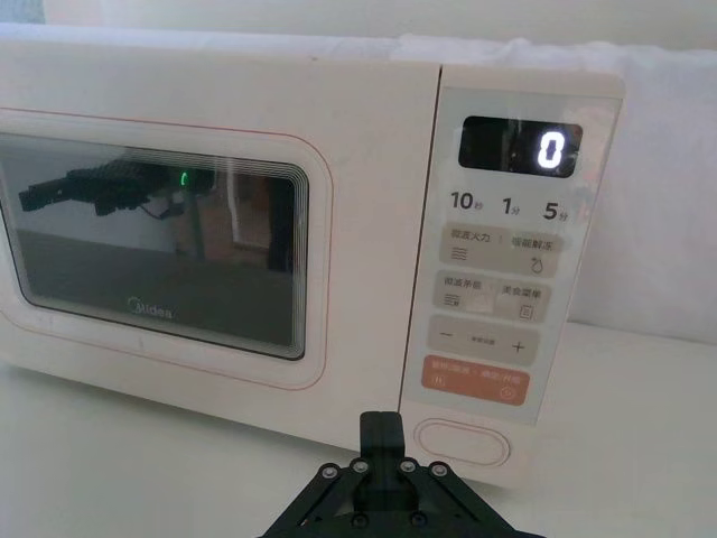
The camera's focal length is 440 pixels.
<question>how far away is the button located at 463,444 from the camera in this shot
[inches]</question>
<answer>roughly 10.7 inches</answer>
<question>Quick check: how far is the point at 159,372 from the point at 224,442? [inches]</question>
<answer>roughly 2.7 inches</answer>
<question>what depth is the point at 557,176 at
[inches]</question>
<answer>roughly 8.2 inches</answer>
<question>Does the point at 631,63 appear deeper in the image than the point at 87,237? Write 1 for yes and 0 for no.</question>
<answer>1</answer>
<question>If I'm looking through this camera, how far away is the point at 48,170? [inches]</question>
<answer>roughly 10.9 inches</answer>
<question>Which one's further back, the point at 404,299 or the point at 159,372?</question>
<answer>the point at 159,372</answer>
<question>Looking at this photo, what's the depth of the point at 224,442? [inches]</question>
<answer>roughly 12.4 inches</answer>
